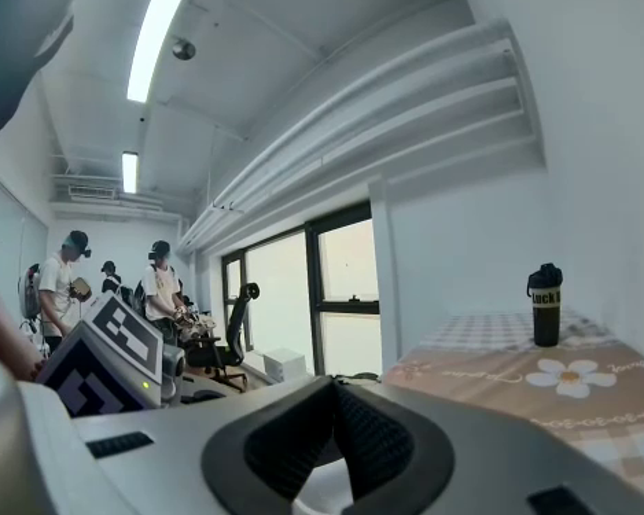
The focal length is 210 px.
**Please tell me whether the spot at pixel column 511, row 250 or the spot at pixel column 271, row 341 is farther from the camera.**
The spot at pixel column 271, row 341

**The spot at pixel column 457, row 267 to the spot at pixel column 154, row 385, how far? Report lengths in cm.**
120.6 centimeters

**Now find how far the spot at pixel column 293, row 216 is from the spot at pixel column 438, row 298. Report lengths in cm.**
145.5 centimeters

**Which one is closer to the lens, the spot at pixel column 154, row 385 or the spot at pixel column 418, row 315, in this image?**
The spot at pixel column 154, row 385

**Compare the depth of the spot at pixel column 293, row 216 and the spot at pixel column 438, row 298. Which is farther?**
The spot at pixel column 293, row 216

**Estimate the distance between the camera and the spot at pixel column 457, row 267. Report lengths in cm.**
97.6 centimeters

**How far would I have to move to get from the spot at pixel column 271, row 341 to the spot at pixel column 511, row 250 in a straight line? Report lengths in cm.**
279.0 centimeters

